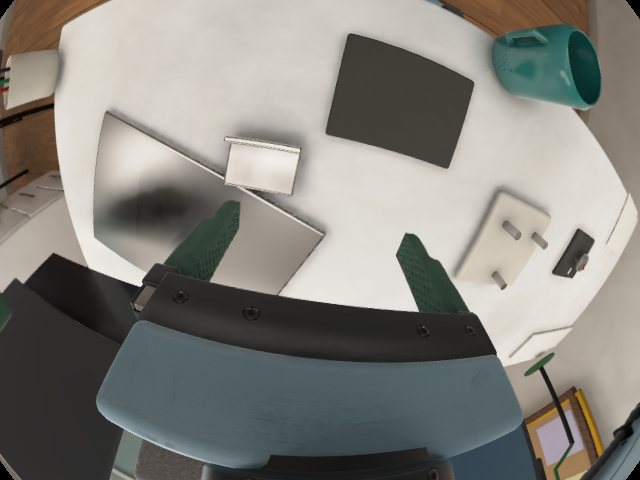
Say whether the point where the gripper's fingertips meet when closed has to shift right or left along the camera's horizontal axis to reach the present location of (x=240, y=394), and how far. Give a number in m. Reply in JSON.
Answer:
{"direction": "left", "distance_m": 0.018}

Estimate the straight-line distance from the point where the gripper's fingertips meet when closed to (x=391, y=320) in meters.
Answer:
0.095

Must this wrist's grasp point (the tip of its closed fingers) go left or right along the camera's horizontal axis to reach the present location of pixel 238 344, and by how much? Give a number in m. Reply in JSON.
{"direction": "left", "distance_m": 0.021}

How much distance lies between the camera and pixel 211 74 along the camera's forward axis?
21.3 cm

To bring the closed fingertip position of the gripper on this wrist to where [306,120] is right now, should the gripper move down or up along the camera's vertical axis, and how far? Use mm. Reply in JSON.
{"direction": "up", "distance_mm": 134}

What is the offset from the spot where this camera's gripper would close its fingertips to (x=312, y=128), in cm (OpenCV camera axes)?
(-1.1, -12.5, 10.3)

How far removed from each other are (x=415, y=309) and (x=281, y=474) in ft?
1.509

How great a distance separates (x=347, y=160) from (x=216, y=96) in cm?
18.4

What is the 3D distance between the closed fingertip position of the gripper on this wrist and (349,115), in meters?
0.164

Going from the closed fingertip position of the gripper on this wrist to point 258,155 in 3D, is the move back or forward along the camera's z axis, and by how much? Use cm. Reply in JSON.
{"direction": "forward", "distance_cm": 10.5}

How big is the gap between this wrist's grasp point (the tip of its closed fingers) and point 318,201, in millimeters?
161

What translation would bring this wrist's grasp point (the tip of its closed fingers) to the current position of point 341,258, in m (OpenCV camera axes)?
(0.031, 0.035, 0.205)

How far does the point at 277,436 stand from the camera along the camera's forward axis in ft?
0.106

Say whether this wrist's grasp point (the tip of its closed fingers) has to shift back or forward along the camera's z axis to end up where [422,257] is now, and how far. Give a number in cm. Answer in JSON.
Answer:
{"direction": "back", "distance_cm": 2.4}

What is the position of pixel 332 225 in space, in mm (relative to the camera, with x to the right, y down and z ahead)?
(17, -20, 327)

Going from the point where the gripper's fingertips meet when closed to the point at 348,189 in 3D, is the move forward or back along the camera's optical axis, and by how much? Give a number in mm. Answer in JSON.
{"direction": "forward", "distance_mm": 145}

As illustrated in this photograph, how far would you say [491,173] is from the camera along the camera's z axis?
27.6 cm

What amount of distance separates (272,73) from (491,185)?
34.2 cm

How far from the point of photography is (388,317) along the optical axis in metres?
0.066

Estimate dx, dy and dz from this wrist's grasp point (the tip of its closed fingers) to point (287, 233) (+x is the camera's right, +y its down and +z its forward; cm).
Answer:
(-4.7, -0.2, 16.7)
